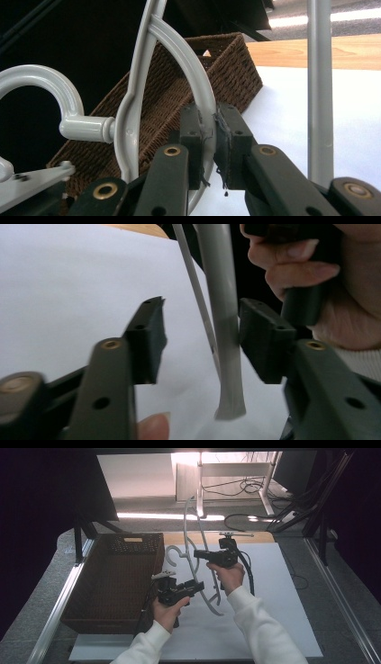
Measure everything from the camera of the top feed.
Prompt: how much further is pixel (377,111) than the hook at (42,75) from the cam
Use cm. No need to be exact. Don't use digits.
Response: Fifteen centimetres.

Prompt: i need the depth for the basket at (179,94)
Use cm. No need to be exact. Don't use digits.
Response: Fifty-one centimetres.

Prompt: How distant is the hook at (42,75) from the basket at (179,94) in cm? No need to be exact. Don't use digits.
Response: Forty-one centimetres.

